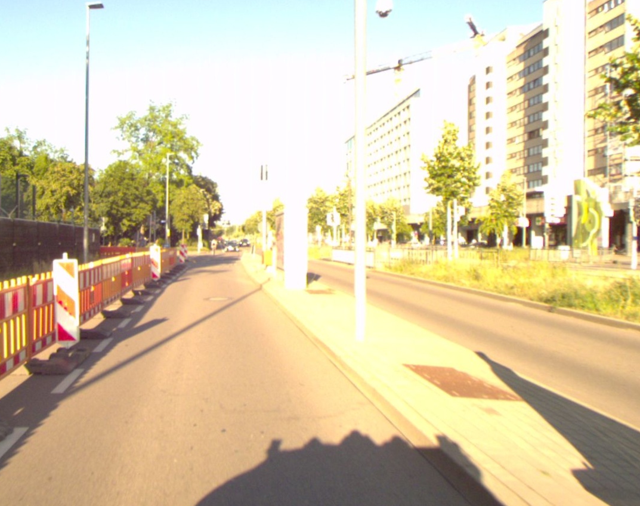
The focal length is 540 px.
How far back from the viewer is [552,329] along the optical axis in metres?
10.4

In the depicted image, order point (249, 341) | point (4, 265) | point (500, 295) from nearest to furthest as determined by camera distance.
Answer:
point (249, 341), point (500, 295), point (4, 265)

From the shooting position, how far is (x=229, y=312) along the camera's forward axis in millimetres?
11519

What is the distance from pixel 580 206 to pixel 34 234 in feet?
202

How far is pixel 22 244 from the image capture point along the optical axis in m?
16.7

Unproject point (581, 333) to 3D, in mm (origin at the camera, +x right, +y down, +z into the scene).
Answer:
(4007, 1284, 9927)

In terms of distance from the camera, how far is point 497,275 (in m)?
17.4

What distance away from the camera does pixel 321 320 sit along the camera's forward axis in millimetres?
9905

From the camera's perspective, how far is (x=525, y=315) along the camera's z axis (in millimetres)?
11973

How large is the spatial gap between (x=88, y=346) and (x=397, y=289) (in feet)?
35.0

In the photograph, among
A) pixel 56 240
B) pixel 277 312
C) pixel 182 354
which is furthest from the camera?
pixel 56 240

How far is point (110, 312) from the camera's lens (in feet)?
37.6

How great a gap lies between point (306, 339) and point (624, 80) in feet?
26.3

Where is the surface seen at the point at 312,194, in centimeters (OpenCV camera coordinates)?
(-131, -532, 5065)

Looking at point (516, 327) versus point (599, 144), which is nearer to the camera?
point (516, 327)

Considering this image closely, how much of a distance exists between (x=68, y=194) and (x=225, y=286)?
29.4m

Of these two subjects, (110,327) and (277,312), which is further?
(277,312)

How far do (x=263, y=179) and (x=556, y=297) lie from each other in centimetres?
1553

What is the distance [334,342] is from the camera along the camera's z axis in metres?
7.89

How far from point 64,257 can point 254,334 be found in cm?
1560

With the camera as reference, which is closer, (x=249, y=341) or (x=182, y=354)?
(x=182, y=354)

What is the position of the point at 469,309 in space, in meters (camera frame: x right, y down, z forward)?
(3.00, 1.21, 12.74)

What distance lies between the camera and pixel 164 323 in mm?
10084
